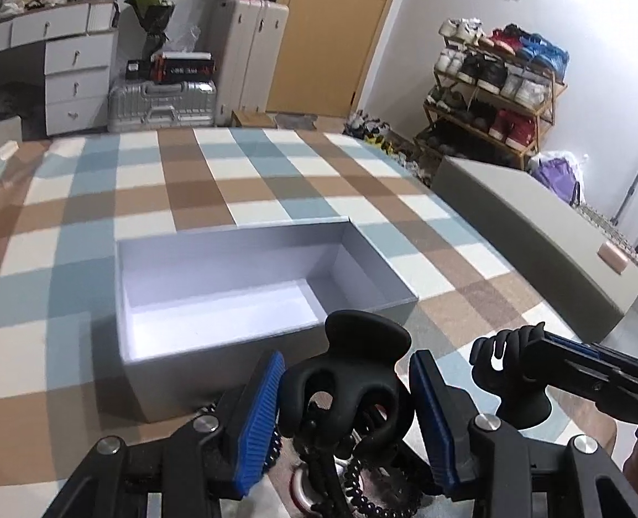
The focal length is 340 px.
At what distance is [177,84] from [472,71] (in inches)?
51.56

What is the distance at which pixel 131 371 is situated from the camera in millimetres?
136

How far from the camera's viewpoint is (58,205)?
30.1 centimetres

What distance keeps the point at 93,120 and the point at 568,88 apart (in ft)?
7.37

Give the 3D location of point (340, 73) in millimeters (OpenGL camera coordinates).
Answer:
(132, 1359, -2233)

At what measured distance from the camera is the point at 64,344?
18.8 cm

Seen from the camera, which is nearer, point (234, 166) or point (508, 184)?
point (234, 166)

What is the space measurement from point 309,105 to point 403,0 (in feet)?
3.61

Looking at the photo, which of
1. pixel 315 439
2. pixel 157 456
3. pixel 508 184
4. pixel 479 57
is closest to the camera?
pixel 157 456

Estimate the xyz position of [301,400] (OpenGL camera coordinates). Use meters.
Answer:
(-0.006, -0.045, -0.102)

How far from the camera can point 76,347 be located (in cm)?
19.0

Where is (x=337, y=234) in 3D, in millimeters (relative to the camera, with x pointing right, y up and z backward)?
(15, 20, -280)

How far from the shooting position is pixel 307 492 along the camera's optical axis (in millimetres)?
156

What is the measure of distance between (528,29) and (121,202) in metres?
1.96

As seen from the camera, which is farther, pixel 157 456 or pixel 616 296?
pixel 616 296

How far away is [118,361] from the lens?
0.20 meters

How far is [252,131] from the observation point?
22.67 inches

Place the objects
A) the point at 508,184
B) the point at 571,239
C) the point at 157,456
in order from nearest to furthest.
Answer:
the point at 157,456 → the point at 571,239 → the point at 508,184

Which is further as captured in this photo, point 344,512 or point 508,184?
point 508,184

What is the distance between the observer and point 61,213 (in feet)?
0.96

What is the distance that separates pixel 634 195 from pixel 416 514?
1588 millimetres

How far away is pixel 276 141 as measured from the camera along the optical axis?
0.56m

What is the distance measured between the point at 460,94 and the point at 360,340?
1.84 metres
